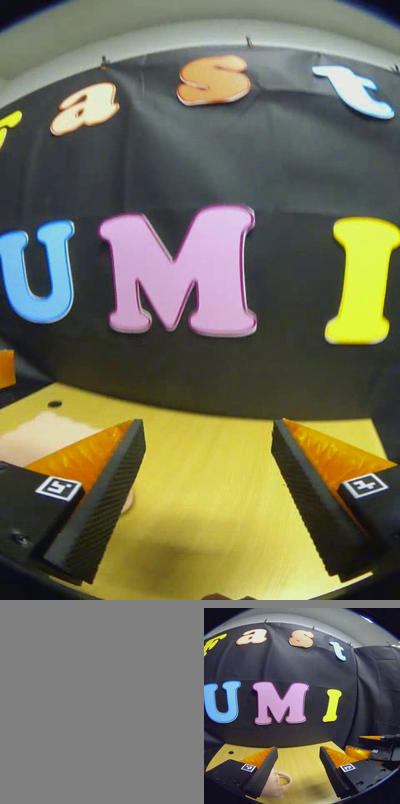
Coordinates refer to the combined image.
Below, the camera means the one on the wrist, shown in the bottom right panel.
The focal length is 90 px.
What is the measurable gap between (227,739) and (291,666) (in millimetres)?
763

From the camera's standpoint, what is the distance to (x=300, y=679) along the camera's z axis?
0.513 m

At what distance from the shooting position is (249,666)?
388 millimetres

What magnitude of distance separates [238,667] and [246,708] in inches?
11.62

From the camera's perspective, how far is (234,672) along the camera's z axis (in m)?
0.361

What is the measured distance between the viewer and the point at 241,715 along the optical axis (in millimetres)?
450

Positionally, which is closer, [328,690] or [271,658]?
[271,658]

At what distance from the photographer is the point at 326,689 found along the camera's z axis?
0.592 m

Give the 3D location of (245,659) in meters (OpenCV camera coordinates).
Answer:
(-0.334, -0.316, 0.363)

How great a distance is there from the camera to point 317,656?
1.667 feet

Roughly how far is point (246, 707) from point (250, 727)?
15.4 cm

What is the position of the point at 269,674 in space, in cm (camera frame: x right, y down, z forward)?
(-18.7, -20.7, 44.3)

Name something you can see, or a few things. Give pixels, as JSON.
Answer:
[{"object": "pink suitcase", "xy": [277, 782]}]

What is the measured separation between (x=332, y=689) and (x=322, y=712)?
0.685ft

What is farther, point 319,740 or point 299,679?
point 319,740

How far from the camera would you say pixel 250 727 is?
1.615ft

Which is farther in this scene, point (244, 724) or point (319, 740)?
point (319, 740)

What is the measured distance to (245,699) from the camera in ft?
1.423
